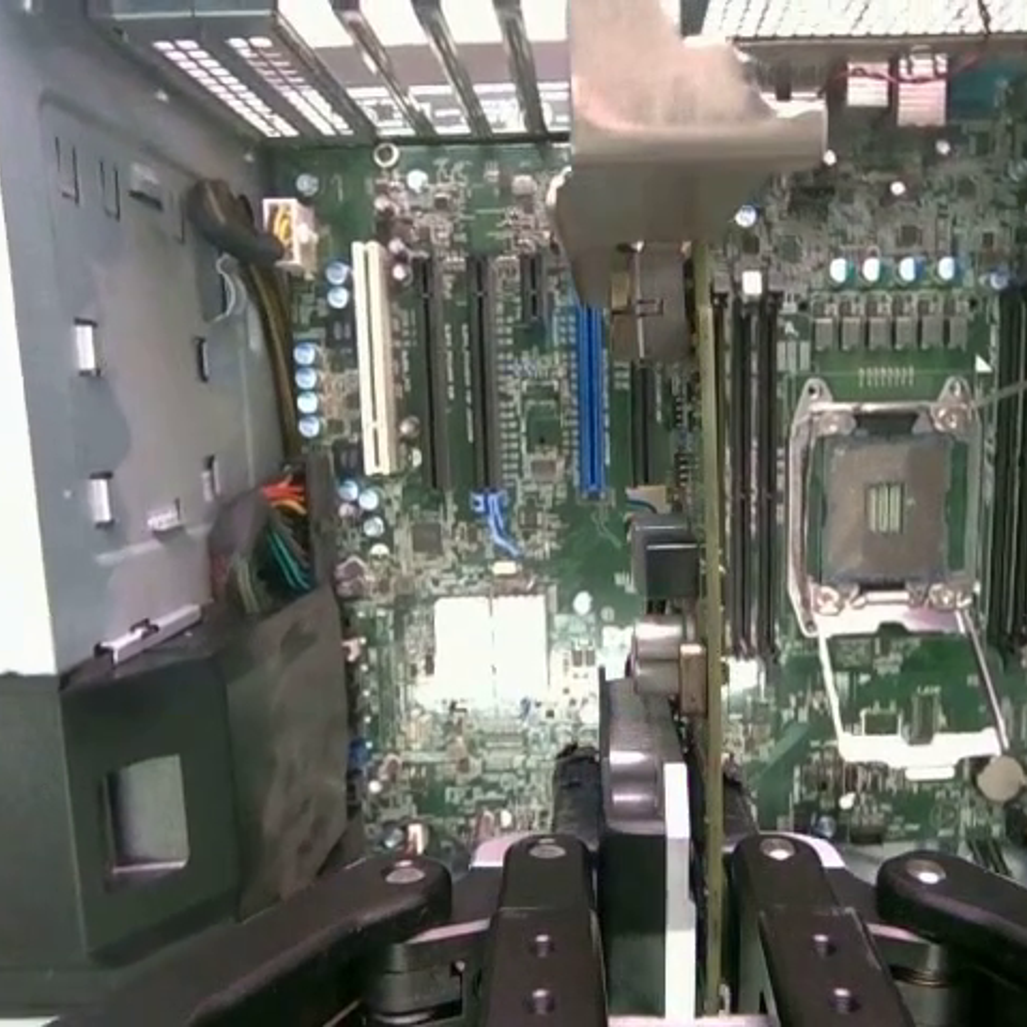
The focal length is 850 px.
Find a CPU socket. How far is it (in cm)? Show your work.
Location: (884, 476)
Opposite edges: (883, 403), (883, 623)
Size in the image = 623 - 403 = 220 px
True size ≈ 8.6 cm
Distance = focal length × true size / size in the image = 850 × 8.6 / 220 = 33.2 cm
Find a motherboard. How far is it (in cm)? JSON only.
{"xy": [912, 289], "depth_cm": 32.4}
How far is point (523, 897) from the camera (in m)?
0.093
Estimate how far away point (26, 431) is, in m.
0.188
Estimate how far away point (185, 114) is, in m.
0.260
